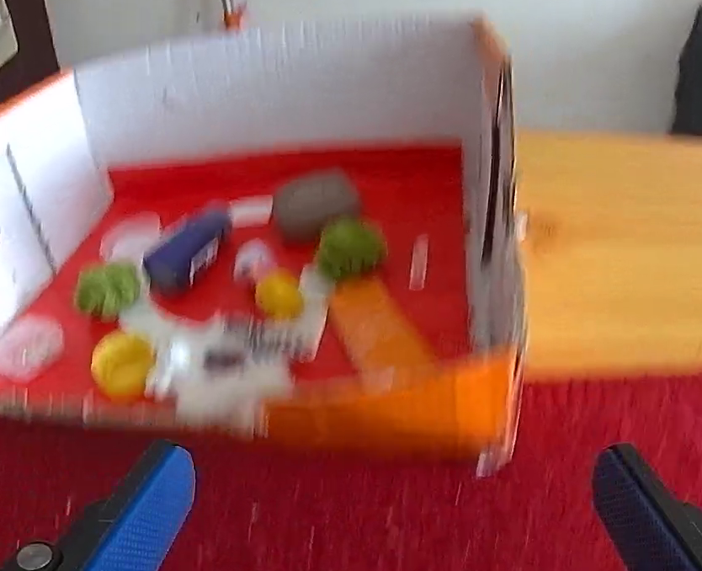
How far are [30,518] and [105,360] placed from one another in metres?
0.079

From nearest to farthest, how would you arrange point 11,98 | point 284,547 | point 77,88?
point 284,547
point 77,88
point 11,98

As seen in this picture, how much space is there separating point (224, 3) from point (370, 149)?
1062 mm

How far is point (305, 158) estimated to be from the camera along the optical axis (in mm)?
312

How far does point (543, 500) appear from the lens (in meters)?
0.162

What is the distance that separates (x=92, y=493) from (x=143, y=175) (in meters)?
0.219

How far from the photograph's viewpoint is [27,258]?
0.264 m

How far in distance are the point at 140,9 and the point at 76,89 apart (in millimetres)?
1192

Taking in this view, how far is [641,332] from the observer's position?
22.3 centimetres

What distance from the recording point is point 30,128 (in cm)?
25.7

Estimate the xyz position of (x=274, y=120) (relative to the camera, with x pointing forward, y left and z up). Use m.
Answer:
(0.302, 0.047, 0.099)

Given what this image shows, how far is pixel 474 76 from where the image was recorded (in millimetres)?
264

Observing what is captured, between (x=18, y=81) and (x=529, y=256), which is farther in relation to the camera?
(x=18, y=81)

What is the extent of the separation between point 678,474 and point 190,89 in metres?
0.323

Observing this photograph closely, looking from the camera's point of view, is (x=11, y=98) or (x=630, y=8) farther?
(x=11, y=98)

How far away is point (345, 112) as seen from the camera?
0.960 ft

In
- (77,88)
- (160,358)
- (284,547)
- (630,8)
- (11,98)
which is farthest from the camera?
(11,98)

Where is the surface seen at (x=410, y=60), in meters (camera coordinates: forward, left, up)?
(0.267, -0.031, 0.124)

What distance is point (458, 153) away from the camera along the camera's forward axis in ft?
0.969

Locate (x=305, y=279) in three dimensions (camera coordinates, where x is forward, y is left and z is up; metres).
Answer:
(0.252, 0.022, 0.003)

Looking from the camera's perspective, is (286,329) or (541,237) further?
(541,237)

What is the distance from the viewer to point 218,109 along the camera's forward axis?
0.300 meters

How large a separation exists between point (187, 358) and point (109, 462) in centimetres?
5.7
